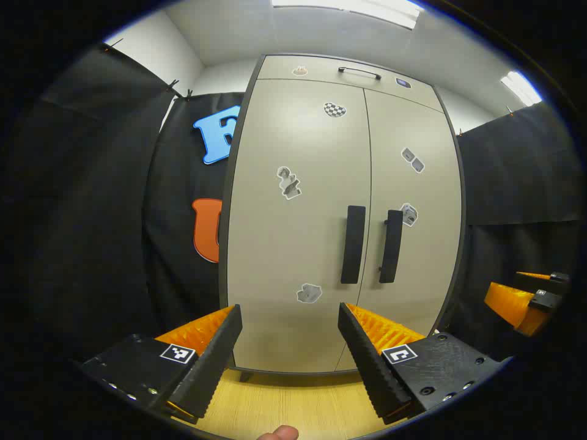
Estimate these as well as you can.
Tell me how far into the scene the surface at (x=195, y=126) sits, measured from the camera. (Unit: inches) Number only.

28.8

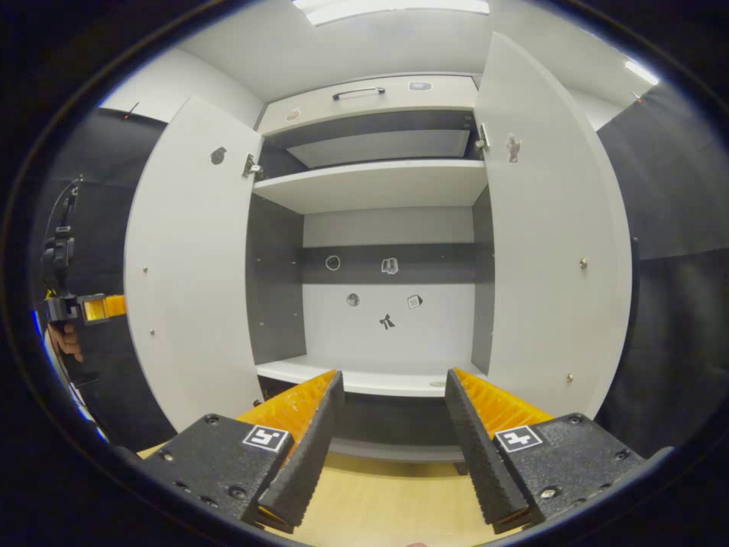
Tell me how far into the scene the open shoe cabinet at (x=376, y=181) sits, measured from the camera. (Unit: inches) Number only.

17.9

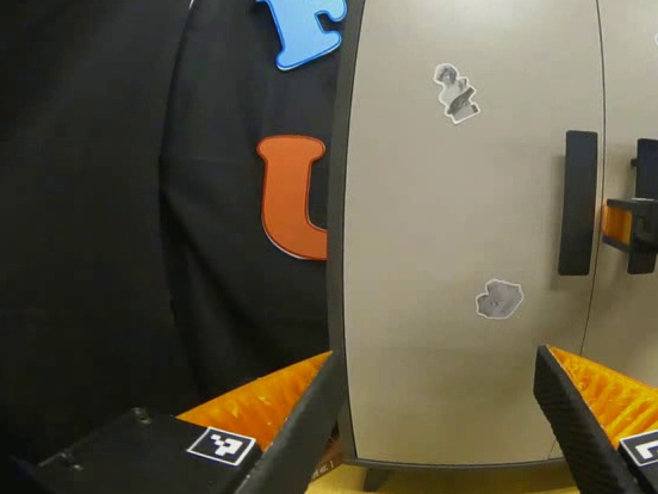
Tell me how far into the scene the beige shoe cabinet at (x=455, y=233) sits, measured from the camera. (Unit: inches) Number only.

12.6

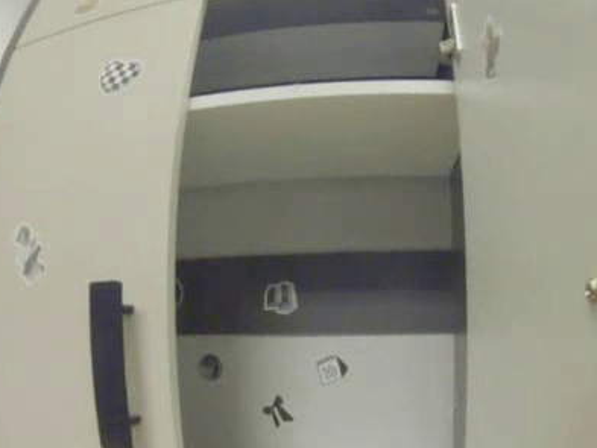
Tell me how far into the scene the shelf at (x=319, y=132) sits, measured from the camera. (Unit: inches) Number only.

19.4

